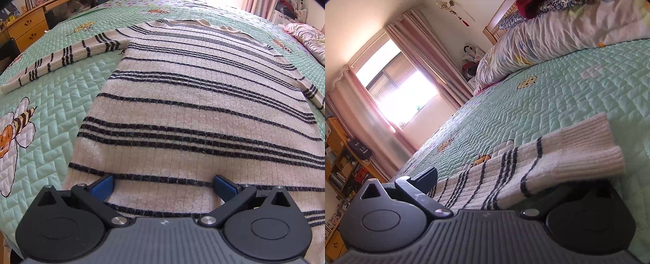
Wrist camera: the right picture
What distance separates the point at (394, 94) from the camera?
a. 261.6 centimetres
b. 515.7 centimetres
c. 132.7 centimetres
a
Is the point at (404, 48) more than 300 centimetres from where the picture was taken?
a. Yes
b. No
b
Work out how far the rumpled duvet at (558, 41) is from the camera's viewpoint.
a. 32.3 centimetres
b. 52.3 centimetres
a
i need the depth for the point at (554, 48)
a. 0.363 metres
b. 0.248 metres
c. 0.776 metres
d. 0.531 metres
a
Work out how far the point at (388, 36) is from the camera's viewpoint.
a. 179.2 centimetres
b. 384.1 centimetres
a
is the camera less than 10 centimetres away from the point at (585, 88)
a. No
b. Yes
a
